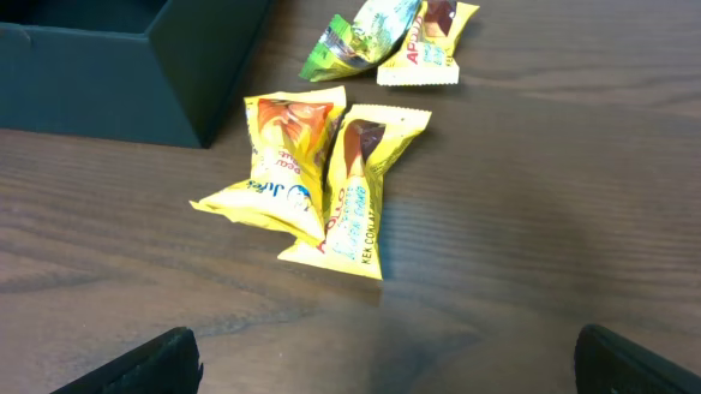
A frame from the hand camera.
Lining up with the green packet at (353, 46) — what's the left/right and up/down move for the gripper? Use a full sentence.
Getting the TCP in line with the green packet at (353, 46) takes 0.019 m left and 0.066 m up.
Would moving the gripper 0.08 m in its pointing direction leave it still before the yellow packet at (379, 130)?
yes
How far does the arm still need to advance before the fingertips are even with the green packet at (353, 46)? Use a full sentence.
The along-axis distance from the fingertips to the green packet at (353, 46) works out to 0.208 m.
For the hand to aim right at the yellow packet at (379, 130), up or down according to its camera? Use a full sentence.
Seen from the hand camera, aiming at the yellow packet at (379, 130) calls for a shift up.
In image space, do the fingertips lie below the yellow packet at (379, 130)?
Yes.
